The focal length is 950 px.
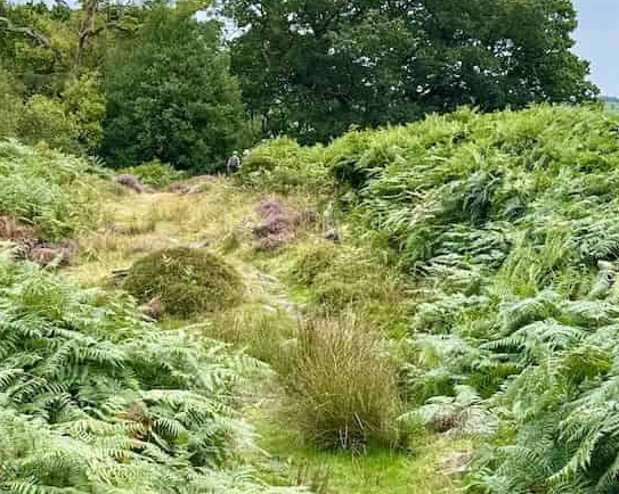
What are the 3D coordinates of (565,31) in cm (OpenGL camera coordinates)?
(1083, 913, -4208)

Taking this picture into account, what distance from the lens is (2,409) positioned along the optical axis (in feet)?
15.0

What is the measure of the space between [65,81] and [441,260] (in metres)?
30.9

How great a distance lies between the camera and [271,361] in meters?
7.89

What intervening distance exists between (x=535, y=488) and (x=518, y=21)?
37.7 metres

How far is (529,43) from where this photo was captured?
41.2m

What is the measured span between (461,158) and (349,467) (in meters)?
7.74

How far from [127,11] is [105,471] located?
126 ft

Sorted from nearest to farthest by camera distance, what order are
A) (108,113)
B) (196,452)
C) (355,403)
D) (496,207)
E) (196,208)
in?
(196,452) → (355,403) → (496,207) → (196,208) → (108,113)

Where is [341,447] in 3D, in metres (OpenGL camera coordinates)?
(0.22, -1.42, -6.67)

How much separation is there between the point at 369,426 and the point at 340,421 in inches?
8.3

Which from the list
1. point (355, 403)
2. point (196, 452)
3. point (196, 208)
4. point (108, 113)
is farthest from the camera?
point (108, 113)

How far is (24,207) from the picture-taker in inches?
591

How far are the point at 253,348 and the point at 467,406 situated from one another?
2.25m

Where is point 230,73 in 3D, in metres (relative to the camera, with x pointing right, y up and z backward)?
(-3.37, 7.31, -40.62)

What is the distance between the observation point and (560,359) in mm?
5424

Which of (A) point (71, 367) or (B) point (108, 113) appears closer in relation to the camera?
(A) point (71, 367)

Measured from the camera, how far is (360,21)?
133 ft

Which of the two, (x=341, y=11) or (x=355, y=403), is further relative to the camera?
(x=341, y=11)

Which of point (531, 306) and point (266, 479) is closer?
point (266, 479)

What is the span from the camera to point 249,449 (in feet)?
19.9

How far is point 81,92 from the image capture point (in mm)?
35044

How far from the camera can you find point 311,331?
7.77 metres
